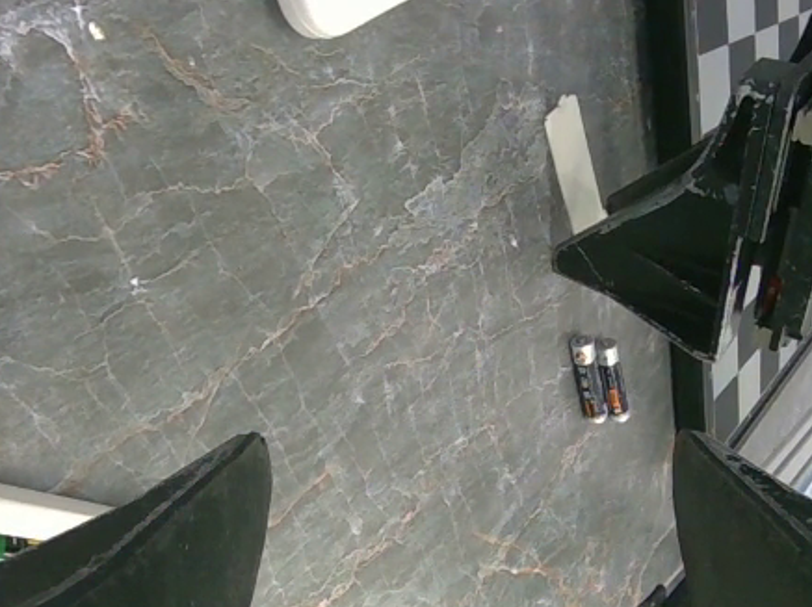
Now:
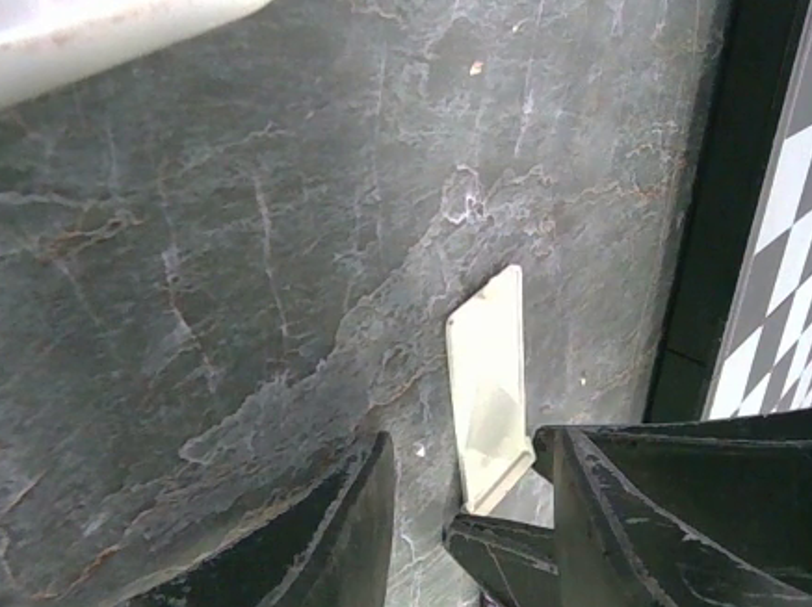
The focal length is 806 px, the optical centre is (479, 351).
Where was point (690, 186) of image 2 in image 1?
[650, 101]
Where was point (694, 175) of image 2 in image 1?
[650, 93]
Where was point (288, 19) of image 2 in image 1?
[419, 11]
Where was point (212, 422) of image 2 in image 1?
[415, 193]
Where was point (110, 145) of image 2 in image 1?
[369, 62]
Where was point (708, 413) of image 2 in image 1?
hidden
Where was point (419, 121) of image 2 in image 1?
[478, 55]
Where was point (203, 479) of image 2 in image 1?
[415, 223]
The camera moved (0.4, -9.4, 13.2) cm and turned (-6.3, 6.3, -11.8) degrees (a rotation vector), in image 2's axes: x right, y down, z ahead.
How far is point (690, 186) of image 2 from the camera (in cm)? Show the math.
In image 1: (650, 101)
Lens distortion: small
Without the rotation = (650, 101) rotated by (6.3, -6.3, 11.8) degrees = (622, 40)
Parallax in y = 40 - 186 = -146 px
Pixels from centre = 40 - 351 = -311 px
Depth = (focal length * move down - pixels from centre * move ahead) / parallax = (806 * (-9.4) - (-311) * 13.2) / (-146) = (-7576.4 - (-4105.2)) / (-146) = -3471.2 / (-146) = 23.8 cm
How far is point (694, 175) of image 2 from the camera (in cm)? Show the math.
In image 1: (650, 93)
Lens distortion: small
Without the rotation = (650, 93) rotated by (6.3, -6.3, 11.8) degrees = (623, 31)
Parallax in y = 31 - 175 = -144 px
Pixels from centre = 31 - 351 = -320 px
Depth = (focal length * move down - pixels from centre * move ahead) / parallax = (806 * (-9.4) - (-320) * 13.2) / (-144) = (-7576.4 - (-4224)) / (-144) = -3352.4 / (-144) = 23.3 cm
